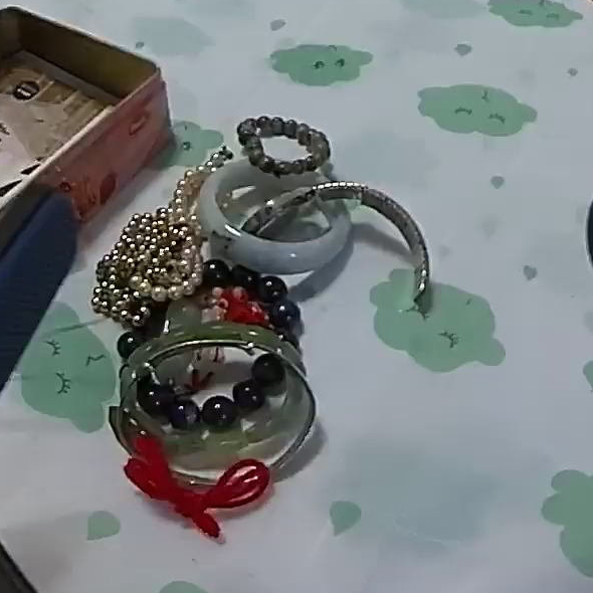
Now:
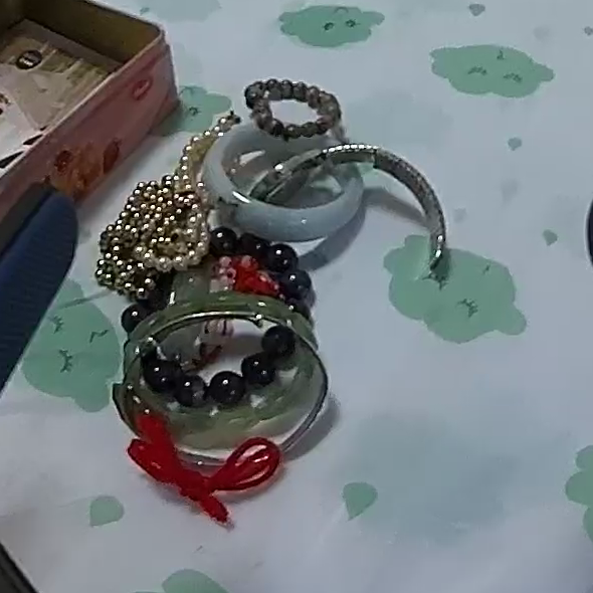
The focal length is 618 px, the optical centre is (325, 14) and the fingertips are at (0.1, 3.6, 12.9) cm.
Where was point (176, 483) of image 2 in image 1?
[170, 500]
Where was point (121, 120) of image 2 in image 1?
[117, 152]
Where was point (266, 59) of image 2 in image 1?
[258, 96]
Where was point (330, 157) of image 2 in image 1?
[319, 193]
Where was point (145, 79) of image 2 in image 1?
[141, 114]
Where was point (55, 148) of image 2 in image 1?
[53, 178]
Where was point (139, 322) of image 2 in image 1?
[135, 348]
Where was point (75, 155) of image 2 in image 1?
[73, 186]
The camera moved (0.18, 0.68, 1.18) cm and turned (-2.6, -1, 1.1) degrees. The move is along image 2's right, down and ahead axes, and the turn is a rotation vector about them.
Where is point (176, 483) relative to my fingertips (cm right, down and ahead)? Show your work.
In image 1: (170, 500)
Lens distortion: too large to triangulate
Depth by eye ≈ 15.5 cm
Right of the camera ≈ -4.9 cm
Down from the camera ≈ 15.4 cm
From the fingertips = (right, down, depth) - fingertips = (-4.9, 15.4, 15.5) - (0.1, 3.6, 12.9) = (-5.0, 11.8, 2.6) cm
Between the fingers? no
